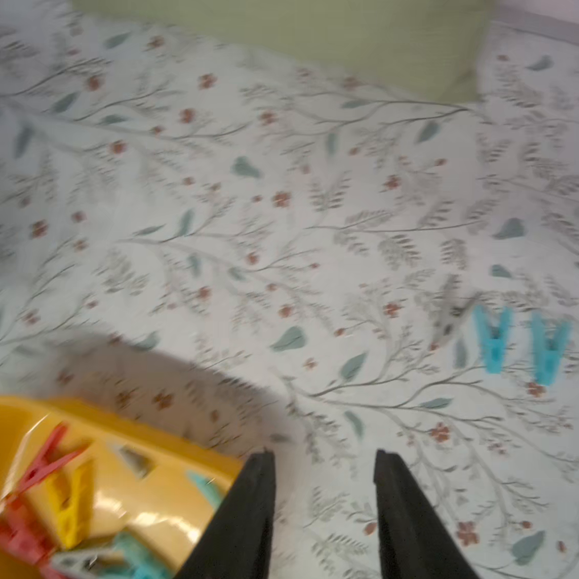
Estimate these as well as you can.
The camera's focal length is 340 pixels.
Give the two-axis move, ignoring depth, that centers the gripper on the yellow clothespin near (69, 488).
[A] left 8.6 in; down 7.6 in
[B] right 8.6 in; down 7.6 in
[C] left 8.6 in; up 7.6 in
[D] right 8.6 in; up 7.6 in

[A] left 8.6 in; down 7.6 in

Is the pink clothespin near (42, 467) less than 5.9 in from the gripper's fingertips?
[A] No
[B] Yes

[A] No

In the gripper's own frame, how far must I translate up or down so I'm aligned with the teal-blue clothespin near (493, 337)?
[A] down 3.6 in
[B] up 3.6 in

[A] down 3.6 in

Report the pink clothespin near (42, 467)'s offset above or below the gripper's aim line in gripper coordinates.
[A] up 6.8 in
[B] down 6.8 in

[B] down 6.8 in

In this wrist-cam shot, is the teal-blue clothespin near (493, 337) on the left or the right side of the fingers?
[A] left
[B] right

[B] right

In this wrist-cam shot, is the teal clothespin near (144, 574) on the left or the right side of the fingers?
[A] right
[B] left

[B] left

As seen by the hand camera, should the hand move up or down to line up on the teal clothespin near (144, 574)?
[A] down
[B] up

[A] down

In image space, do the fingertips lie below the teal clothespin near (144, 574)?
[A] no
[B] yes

[A] no

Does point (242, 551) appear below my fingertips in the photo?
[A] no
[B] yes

[B] yes

